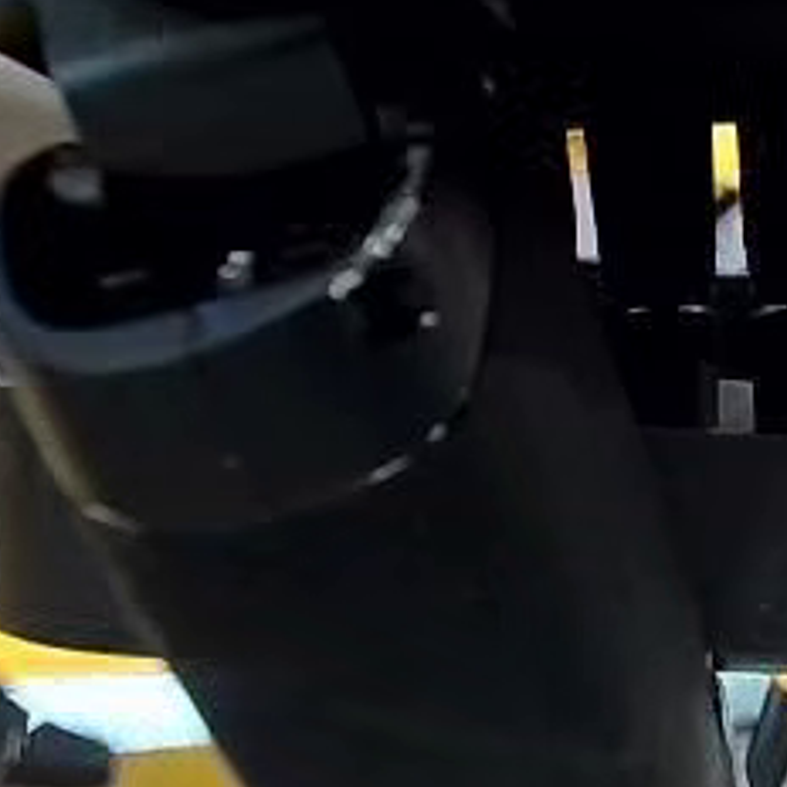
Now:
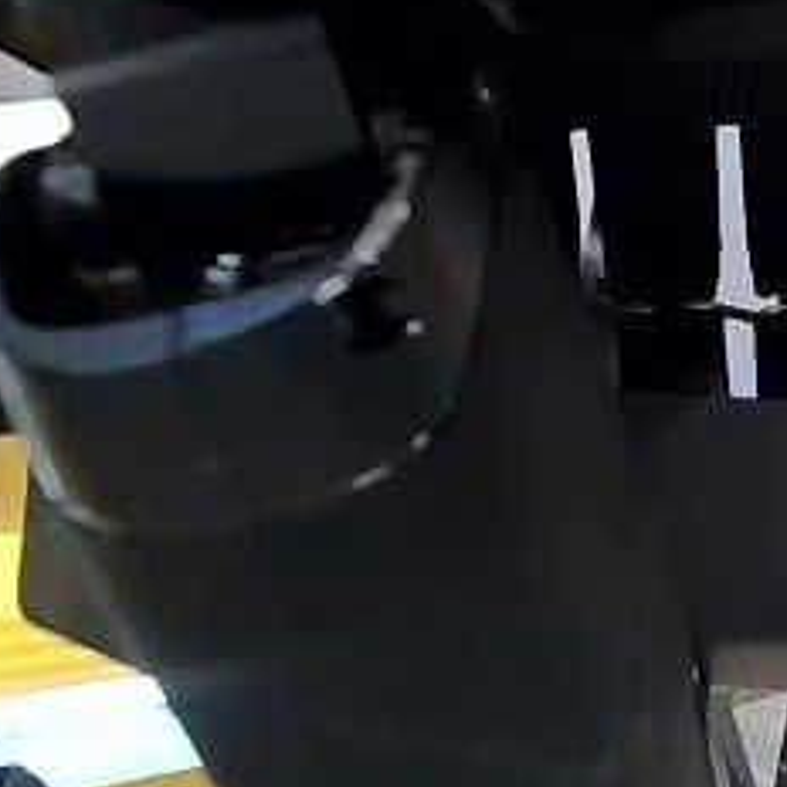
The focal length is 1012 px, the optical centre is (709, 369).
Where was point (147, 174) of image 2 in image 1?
on the gripper
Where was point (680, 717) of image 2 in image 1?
on the gripper
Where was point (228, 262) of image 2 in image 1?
on the gripper
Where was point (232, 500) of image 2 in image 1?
on the gripper
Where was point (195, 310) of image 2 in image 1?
on the gripper
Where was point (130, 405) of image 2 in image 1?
on the gripper
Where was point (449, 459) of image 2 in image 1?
on the gripper
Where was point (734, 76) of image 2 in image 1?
on the gripper
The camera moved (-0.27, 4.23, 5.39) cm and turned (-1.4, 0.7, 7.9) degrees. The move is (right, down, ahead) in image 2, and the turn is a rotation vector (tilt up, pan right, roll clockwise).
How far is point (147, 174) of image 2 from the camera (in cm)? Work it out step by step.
Same point in image 1: it moves with the camera, so can't triangulate
Estimated depth ≈ 6.3 cm
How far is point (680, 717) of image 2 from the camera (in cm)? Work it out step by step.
Same point in image 1: it moves with the camera, so can't triangulate
Estimated depth ≈ 7.9 cm
